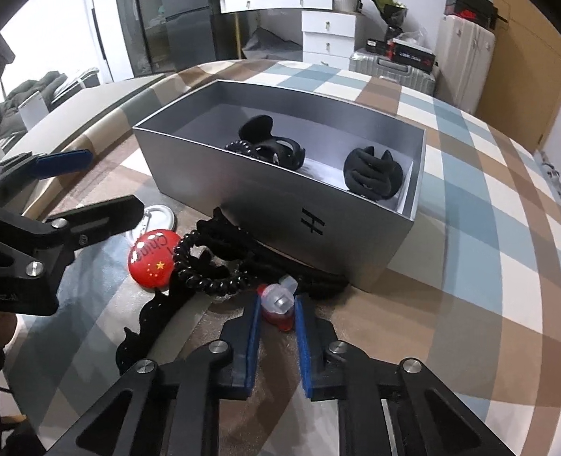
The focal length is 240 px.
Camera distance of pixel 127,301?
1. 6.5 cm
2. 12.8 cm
2

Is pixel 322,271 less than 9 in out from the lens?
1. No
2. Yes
2

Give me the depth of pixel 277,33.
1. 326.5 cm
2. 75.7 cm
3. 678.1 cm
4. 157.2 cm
4

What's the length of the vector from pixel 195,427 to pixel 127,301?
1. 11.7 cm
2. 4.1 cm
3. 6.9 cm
1

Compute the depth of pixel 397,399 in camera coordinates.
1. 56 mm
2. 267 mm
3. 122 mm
1

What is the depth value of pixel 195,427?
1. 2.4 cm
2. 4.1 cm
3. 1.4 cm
2

